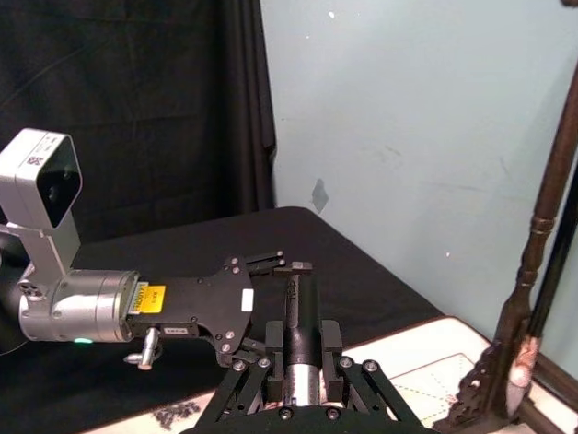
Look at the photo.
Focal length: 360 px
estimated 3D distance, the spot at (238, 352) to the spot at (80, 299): 5.1 in.
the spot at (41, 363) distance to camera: 16.5 in.
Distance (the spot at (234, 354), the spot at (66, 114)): 27.7 in.
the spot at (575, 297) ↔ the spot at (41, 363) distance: 22.3 in.
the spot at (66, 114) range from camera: 29.3 in.
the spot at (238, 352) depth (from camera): 11.0 in.
